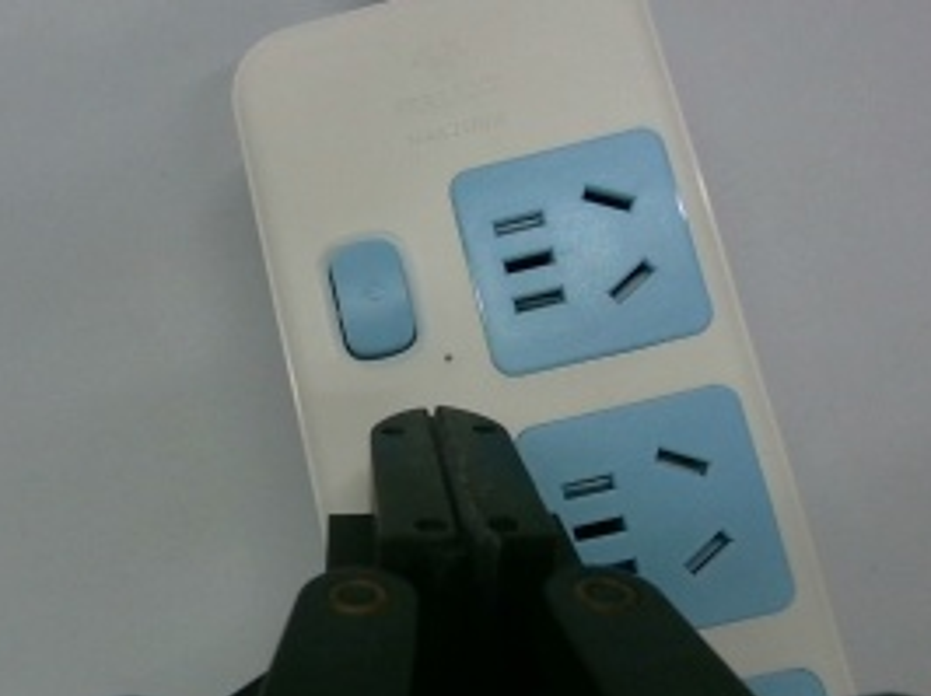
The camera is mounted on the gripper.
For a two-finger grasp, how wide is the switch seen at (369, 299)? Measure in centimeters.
I'd say 1.1 cm.
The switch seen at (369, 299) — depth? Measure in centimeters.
I'd say 11.8 cm.
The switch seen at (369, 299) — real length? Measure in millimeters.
Around 19 mm long.
